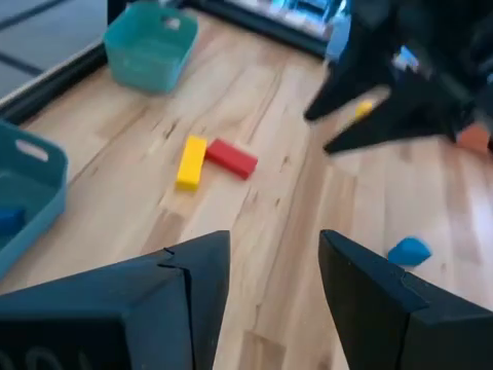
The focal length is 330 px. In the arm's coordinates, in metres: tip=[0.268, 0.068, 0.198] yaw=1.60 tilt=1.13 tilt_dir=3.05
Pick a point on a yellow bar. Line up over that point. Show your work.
Yellow bar: at (191, 162)
Going straight down, the gripper lands: below the picture
Gap right in the picture ~ -0.028 m
Gap up in the picture ~ 0.228 m
Picture right, in the arm's axes = (cos(yaw), sin(yaw)) = (cos(1.60), sin(1.60)) = (-0.029, 1.000)
Picture up, in the arm's axes = (-sin(yaw), cos(yaw)) = (-1.000, -0.029)
Move = gap right * picture right + gap up * picture up = -0.028 * (-0.029, 1.000) + 0.228 * (-1.000, -0.029) = (-0.227, -0.035) m
Goal = tip + move = (0.268, 0.068) + (-0.227, -0.035) = (0.041, 0.033) m
Distance to move = sqrt((-0.227)**2 + (-0.035)**2) = 0.230 m
Lined up before moving (within 0.02 m)? 0.230 >= 0.02, so no
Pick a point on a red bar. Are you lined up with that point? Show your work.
Red bar: at (231, 159)
Going straight down, the gripper lands: below the picture
Gap right in the picture ~ 0.018 m
Gap up in the picture ~ 0.246 m
Picture right, in the arm's axes = (cos(yaw), sin(yaw)) = (cos(1.60), sin(1.60)) = (-0.029, 1.000)
Picture up, in the arm's axes = (-sin(yaw), cos(yaw)) = (-1.000, -0.029)
Move = gap right * picture right + gap up * picture up = 0.018 * (-0.029, 1.000) + 0.246 * (-1.000, -0.029) = (-0.247, 0.011) m
Goal = tip + move = (0.268, 0.068) + (-0.247, 0.011) = (0.021, 0.079) m
Distance to move = sqrt((-0.247)**2 + 0.011**2) = 0.247 m
Lined up (within 0.02 m)? 0.247 >= 0.02, so no
